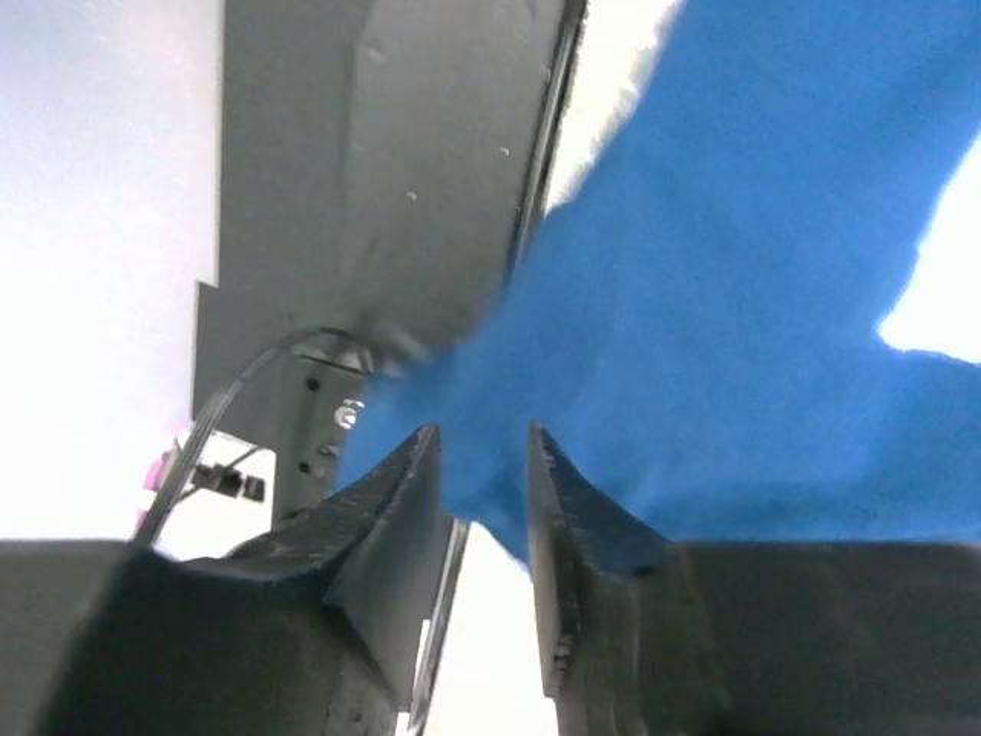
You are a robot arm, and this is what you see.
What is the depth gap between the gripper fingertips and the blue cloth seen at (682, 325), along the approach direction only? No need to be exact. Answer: Still 6 centimeters.
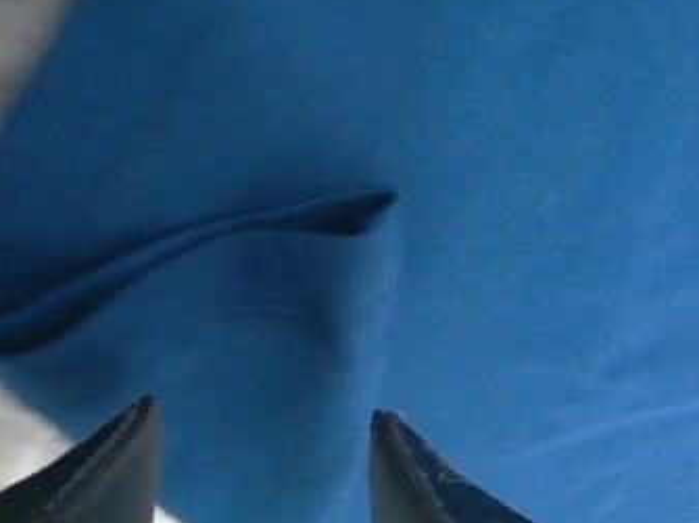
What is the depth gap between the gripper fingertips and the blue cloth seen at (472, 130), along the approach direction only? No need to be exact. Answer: Still 5 centimeters.
